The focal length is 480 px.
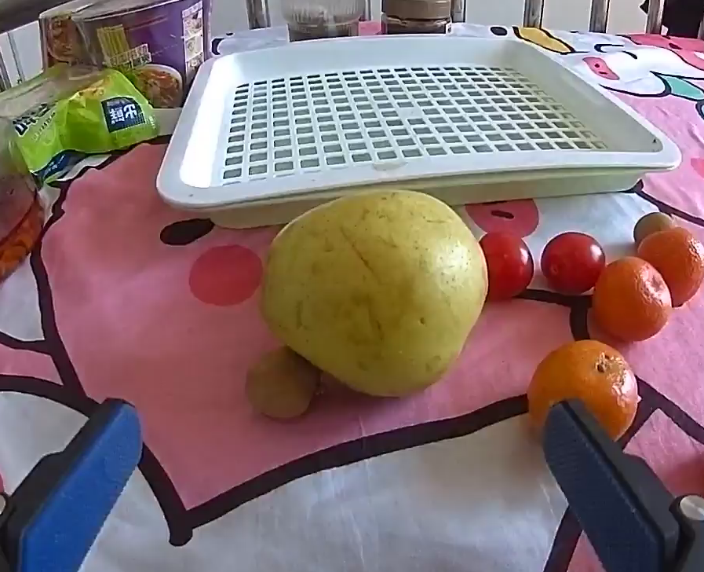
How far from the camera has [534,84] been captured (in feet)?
1.259

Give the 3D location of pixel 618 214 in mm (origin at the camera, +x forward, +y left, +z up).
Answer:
(260, -163, 42)

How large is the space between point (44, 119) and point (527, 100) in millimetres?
367

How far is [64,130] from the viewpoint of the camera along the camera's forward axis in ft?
0.957

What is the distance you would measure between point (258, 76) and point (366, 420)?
1.113 ft

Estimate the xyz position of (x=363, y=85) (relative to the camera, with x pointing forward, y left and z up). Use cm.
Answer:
(37.8, -1.0, 16.6)

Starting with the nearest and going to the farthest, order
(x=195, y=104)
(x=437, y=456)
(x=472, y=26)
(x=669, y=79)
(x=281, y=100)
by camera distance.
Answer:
(x=437, y=456) < (x=195, y=104) < (x=281, y=100) < (x=669, y=79) < (x=472, y=26)

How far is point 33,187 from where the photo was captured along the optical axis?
25.1 cm

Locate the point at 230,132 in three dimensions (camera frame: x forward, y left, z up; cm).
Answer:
(32.0, 8.5, 10.7)

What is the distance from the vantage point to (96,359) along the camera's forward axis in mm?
189

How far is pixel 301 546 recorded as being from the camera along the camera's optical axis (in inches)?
5.35

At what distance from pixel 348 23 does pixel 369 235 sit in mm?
357

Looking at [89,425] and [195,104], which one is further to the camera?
[195,104]

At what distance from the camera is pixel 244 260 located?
237 millimetres

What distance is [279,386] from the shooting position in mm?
162

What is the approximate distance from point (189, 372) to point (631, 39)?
744 mm

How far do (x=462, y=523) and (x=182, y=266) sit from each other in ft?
0.578

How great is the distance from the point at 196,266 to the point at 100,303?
0.053 metres

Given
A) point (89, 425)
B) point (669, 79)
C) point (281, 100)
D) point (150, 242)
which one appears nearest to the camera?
point (89, 425)

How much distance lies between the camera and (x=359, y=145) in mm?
298

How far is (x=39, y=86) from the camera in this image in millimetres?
319

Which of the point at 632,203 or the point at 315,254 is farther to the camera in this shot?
the point at 632,203
